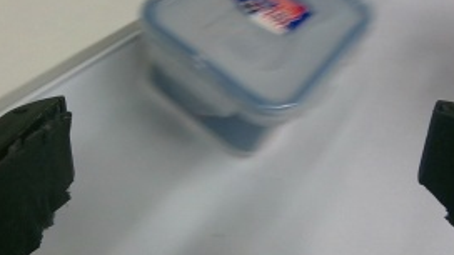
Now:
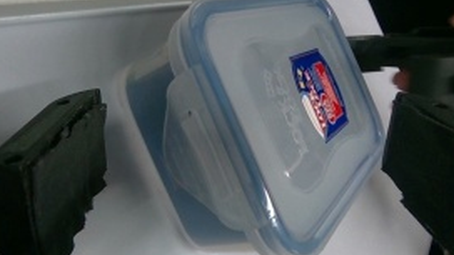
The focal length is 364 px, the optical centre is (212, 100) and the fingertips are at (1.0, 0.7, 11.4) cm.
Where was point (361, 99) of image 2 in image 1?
out of view
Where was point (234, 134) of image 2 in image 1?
[196, 59]
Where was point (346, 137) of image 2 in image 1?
[319, 23]
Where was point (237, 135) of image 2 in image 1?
[199, 61]
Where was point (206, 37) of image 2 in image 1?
[157, 18]
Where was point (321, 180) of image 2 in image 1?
[295, 59]
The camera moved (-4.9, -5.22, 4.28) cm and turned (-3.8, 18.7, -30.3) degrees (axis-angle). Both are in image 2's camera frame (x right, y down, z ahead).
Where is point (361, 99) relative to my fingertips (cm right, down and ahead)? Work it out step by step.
Match in image 1: out of view, so can't triangulate
Depth ≈ 18.4 cm
Right of the camera = (x − centre x) × depth ÷ focal length = (361 − 212) × 18.4 ÷ 364 = 7.5 cm
Down from the camera = (y − centre y) × depth ÷ focal length = (99 − 100) × 18.4 ÷ 364 = -0.1 cm
Offset = (right, down, depth) − fingertips = (7.5, -0.1, 18.4) − (1.0, 0.7, 11.4) = (6.5, -0.8, 7.0) cm
Between the fingers? no
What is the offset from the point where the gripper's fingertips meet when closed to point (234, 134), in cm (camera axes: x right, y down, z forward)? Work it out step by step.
Match in image 1: (196, 59)
Lens distortion: small
Without the rotation = (196, 59) rotated by (3.8, -18.7, 30.3) degrees = (108, -3)
Parallax in y = -3 − 134 = -137 px
Pixels from centre = -3 − 100 = -103 px
Depth = (focal length × move down − pixels from centre × move ahead) ÷ parallax = (364 × (-5.22) − (-103) × 4.28) ÷ (-137) = (-1900.08 − (-440.84)) ÷ (-137) = -1459.24 ÷ (-137) = 10.7 cm
Right of the camera = (x − centre x) × depth ÷ focal length = (234 − 212) × 10.7 ÷ 364 = 0.6 cm
Down from the camera = (y − centre y) × depth ÷ focal length = (134 − 100) × 10.7 ÷ 364 = 1.0 cm
Offset = (right, down, depth) − fingertips = (0.6, 1.0, 10.7) − (1.0, 0.7, 11.4) = (-0.4, 0.3, -0.7) cm
Between the fingers? yes
